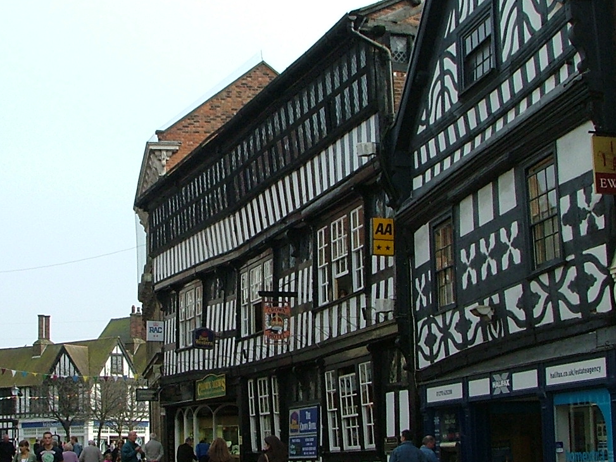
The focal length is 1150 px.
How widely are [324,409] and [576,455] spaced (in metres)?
10.2

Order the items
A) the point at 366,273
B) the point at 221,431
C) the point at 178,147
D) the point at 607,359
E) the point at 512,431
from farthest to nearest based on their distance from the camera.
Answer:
the point at 178,147 > the point at 221,431 > the point at 366,273 > the point at 512,431 > the point at 607,359

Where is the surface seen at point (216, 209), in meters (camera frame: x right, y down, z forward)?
(-2.50, -0.60, 31.31)

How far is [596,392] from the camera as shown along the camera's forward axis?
45.8 feet

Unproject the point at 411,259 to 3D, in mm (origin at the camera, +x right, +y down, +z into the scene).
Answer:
(1821, 507, 20250)

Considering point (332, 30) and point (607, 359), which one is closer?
point (607, 359)

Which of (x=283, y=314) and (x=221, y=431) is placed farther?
(x=221, y=431)

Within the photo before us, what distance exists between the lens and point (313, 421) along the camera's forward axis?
80.8 ft

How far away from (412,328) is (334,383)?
4.10 m

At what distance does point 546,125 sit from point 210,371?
18347 millimetres

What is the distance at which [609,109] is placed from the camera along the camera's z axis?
550 inches

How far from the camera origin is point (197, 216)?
3287 cm

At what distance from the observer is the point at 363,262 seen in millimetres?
22131

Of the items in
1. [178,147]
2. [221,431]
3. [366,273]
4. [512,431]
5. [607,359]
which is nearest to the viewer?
[607,359]

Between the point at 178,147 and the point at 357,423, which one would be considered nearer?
the point at 357,423

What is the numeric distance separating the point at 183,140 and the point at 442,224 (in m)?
24.1

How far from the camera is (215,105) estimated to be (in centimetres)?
4244

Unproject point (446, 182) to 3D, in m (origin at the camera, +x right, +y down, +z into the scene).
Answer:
(2.19, -0.76, 18.27)

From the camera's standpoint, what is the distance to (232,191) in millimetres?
29898

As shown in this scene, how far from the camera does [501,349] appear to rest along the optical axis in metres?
16.6

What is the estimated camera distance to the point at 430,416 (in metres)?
19.0

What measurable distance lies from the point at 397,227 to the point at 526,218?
4.67m

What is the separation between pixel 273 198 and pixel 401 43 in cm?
655
